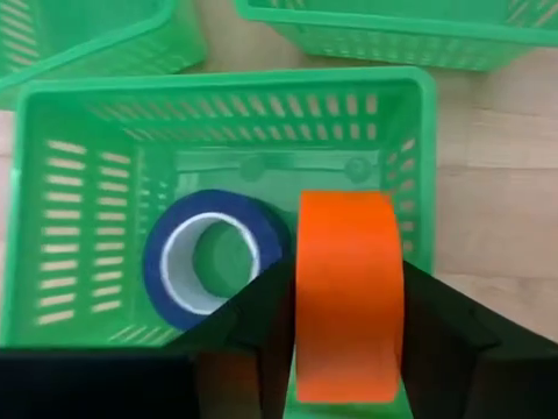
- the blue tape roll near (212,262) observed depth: 18.4 cm
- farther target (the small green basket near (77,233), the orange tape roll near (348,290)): the small green basket
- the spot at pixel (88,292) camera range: 17.1 cm
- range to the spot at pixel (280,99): 13.4 cm
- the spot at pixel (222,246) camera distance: 18.3 cm
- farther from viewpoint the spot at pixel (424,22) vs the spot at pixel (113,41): the spot at pixel (113,41)
